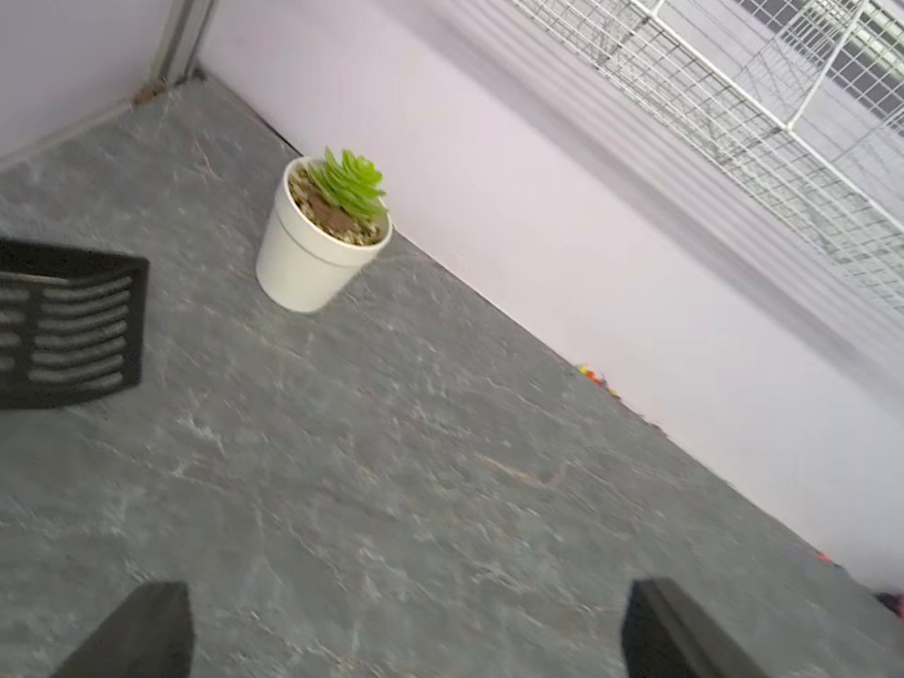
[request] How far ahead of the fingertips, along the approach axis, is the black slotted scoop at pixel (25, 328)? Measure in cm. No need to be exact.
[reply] 25 centimetres
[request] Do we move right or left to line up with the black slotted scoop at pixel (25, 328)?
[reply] left
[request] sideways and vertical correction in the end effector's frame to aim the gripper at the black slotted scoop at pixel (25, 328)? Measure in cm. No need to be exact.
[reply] 22 centimetres to the left; 11 centimetres down
